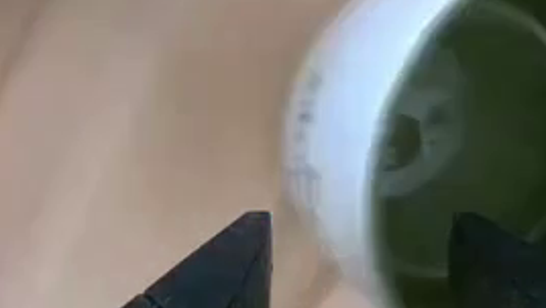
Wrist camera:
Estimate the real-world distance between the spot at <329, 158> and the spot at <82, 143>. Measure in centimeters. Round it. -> 9 cm
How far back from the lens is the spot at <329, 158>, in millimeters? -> 136 mm
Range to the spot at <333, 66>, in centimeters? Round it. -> 15 cm
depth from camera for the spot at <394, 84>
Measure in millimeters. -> 109 mm
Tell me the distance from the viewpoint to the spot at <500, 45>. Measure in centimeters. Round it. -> 19 cm
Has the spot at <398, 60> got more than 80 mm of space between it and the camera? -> Yes
